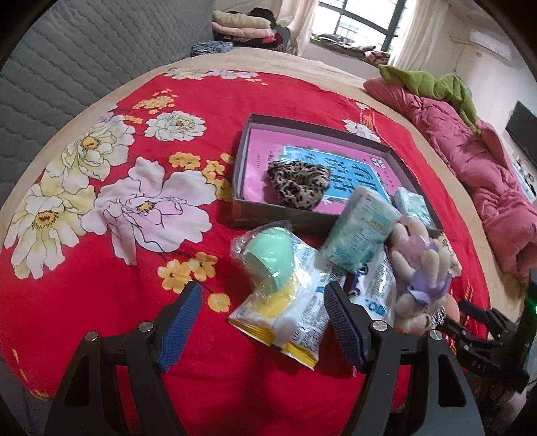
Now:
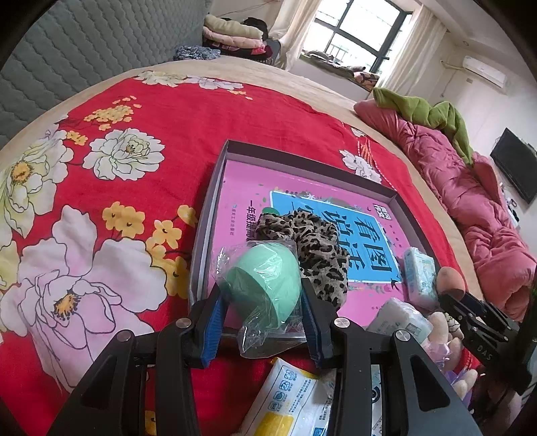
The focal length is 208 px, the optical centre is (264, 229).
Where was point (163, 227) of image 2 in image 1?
[213, 163]
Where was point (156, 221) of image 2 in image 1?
[208, 160]
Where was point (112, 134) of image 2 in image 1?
[162, 115]
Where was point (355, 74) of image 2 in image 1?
[366, 53]
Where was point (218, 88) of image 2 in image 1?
[238, 78]
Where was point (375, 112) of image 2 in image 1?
[382, 88]
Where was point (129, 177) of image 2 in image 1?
[184, 139]
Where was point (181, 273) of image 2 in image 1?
[226, 187]
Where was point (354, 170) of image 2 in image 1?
[355, 133]
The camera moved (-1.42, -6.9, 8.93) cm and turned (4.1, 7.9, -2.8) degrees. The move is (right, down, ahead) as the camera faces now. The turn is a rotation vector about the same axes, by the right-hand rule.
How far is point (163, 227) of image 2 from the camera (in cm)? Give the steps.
Match in image 1: (213, 163)
Lens distortion: too large to triangulate
Depth by eye ≈ 15.7 cm
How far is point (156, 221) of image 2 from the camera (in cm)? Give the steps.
Match in image 1: (208, 160)
Lens distortion: too large to triangulate
Depth by eye ≈ 15.7 cm
